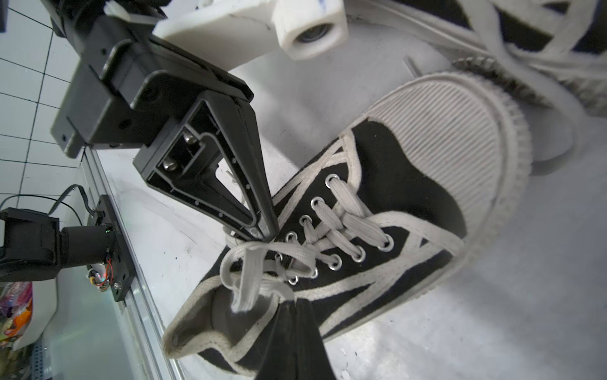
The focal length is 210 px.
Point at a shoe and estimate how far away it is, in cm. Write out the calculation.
Position in the image: (403, 199)
Edges: (213, 364), (514, 102)
Apparent size = √((514 - 213)² + (364 - 102)²) = 399 px
Physical size ≈ 22.4 cm
Depth = focal length · physical size / apparent size = 210 · 22.4 / 399 = 11.8 cm
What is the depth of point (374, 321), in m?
0.147
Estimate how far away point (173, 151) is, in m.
0.106
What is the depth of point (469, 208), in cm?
9.6
